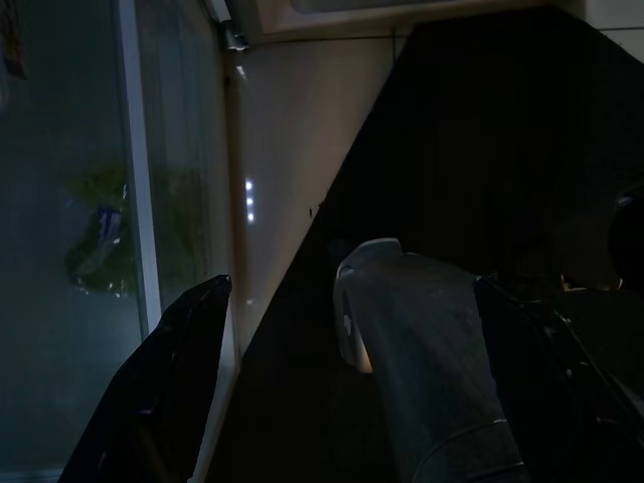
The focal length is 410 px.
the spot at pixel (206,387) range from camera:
3.6 in
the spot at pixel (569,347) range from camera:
3.1 in
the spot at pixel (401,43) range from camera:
25.4 in
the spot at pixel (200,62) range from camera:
20.9 in
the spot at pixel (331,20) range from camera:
24.7 in
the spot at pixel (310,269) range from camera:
26.3 in
